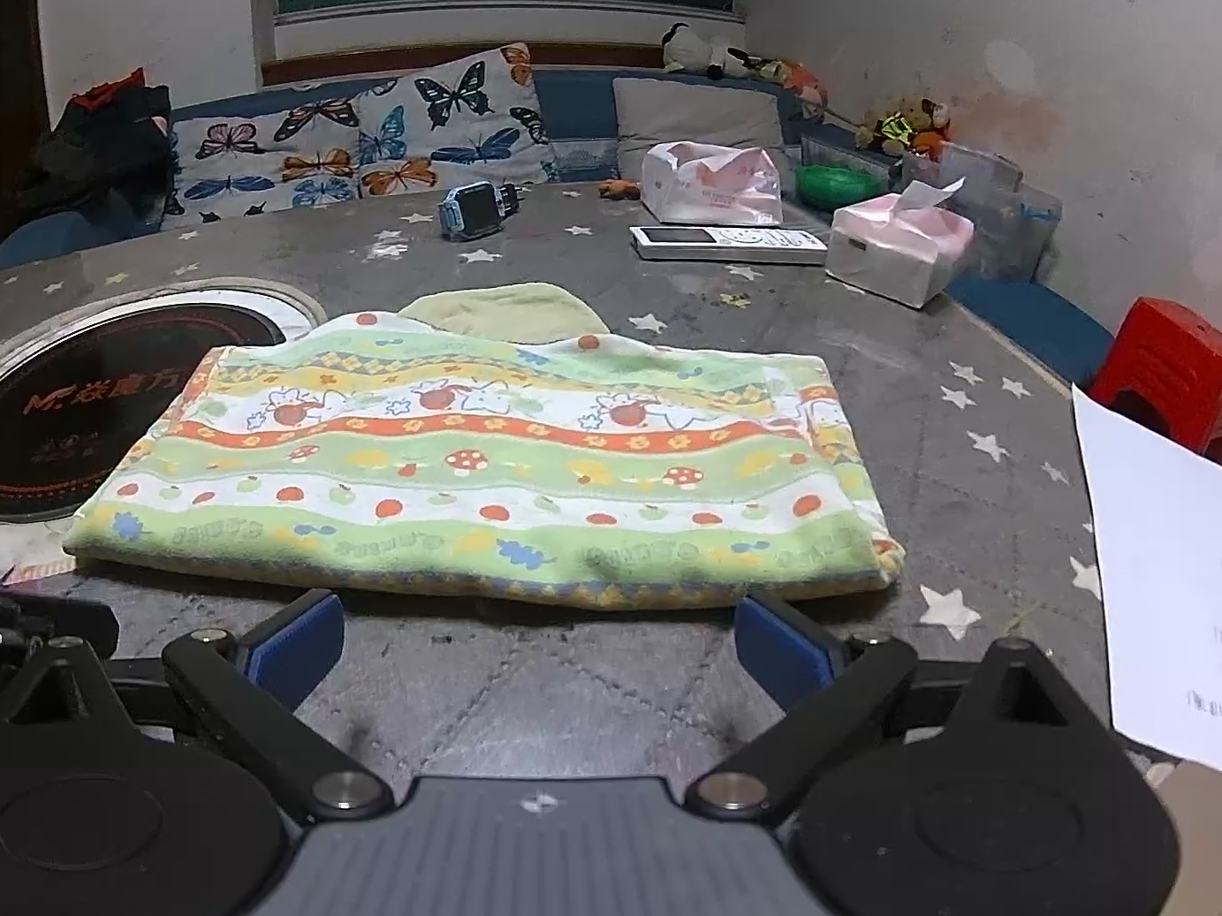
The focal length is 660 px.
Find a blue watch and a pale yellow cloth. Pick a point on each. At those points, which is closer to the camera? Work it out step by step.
Blue watch: at (474, 204), depth ≈ 49.5 cm
Pale yellow cloth: at (504, 310), depth ≈ 35.1 cm
Depths: 35.1 < 49.5
Closer: pale yellow cloth
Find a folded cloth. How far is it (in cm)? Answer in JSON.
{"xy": [487, 465], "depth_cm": 23.1}
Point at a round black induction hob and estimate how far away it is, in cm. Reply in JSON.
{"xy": [98, 394], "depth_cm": 32.4}
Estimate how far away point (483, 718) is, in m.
0.171
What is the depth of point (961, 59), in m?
1.454
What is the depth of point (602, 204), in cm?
59.5
